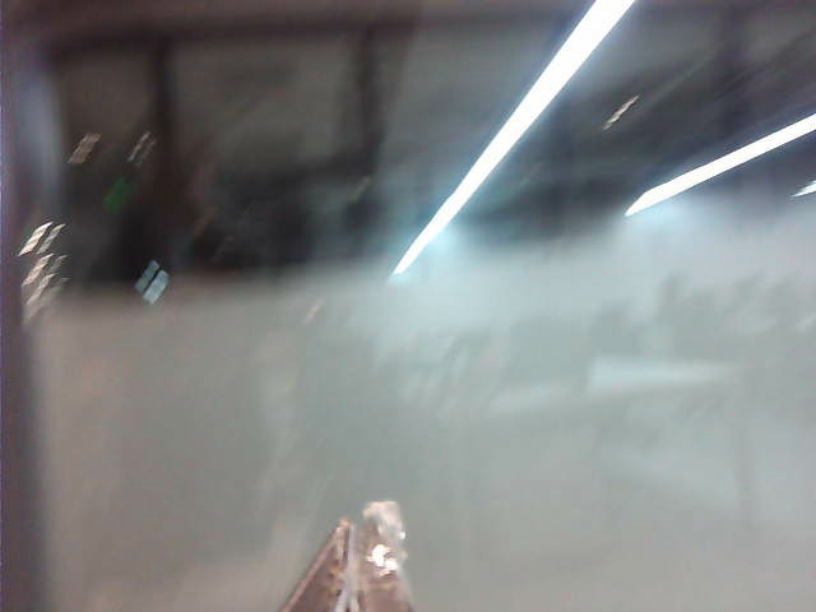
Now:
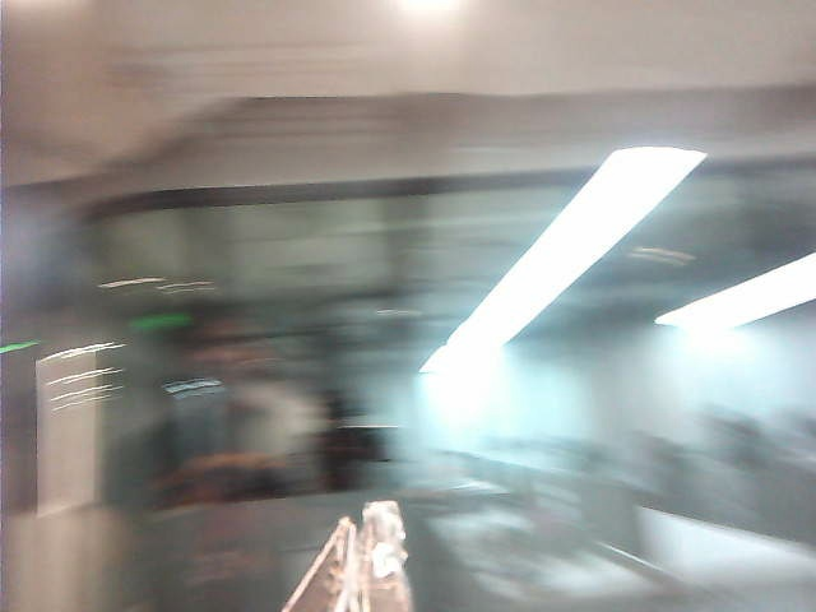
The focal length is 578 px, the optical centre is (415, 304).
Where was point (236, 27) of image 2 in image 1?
out of view
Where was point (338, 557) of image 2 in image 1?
on the gripper
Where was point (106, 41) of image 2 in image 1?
out of view
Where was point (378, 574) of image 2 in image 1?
on the gripper
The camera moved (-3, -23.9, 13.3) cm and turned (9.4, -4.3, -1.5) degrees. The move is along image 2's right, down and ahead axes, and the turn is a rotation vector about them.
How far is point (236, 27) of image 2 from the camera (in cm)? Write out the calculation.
Match in image 1: out of view, so can't triangulate
Estimated depth ~ 182.0 cm
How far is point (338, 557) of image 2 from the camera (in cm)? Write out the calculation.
Match in image 1: it moves with the camera, so can't triangulate
Estimated depth ~ 8.6 cm
